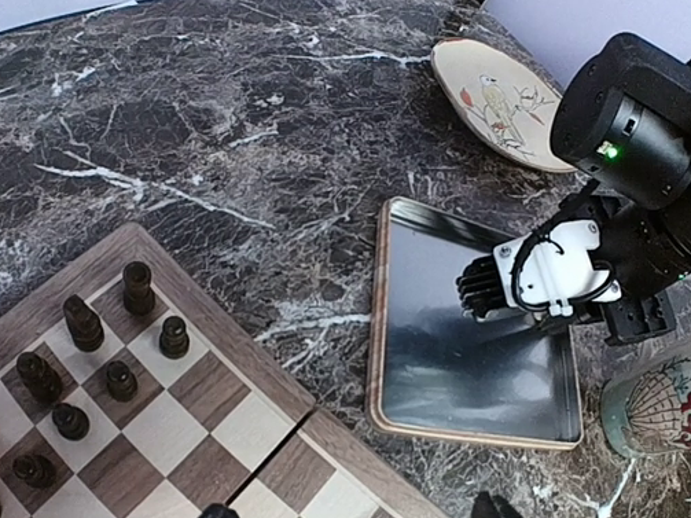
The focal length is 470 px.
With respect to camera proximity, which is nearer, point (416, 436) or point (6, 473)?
point (6, 473)

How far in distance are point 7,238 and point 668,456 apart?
550 mm

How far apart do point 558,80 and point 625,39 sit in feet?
1.898

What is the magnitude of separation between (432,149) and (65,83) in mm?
315

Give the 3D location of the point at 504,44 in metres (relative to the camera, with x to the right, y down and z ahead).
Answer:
(0.225, -0.305, 0.598)

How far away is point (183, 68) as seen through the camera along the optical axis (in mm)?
354

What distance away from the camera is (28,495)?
6.29 inches

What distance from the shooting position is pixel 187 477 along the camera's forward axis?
0.193 meters

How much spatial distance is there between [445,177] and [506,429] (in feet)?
0.696

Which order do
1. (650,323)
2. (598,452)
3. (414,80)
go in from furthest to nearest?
(414,80) > (598,452) > (650,323)

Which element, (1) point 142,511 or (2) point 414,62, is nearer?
(1) point 142,511

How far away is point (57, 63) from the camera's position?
1.020 ft

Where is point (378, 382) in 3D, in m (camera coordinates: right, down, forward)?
(0.019, 0.073, 0.270)

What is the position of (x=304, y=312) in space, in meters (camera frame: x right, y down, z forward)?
(-0.025, 0.033, 0.286)

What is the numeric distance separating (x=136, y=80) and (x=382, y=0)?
0.344 m

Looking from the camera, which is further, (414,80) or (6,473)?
(414,80)

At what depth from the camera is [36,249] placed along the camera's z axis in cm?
24.1

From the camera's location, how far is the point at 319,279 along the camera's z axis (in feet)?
0.990

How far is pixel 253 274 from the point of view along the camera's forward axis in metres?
0.287

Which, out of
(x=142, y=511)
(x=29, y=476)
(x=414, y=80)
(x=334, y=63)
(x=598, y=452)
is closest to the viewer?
(x=29, y=476)

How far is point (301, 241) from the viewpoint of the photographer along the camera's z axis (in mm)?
311

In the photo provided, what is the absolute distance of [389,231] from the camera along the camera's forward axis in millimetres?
334

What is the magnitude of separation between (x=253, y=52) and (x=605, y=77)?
0.309m
